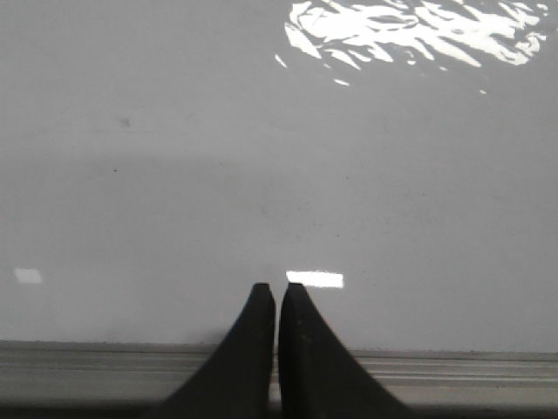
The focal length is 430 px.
fingertips to the blank board at pixel (262, 175), full move in tool frame pls
(in m) No need to be exact. Return JSON. Count right and up and forward as positive.

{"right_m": -0.01, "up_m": 0.02, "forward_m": 0.05}

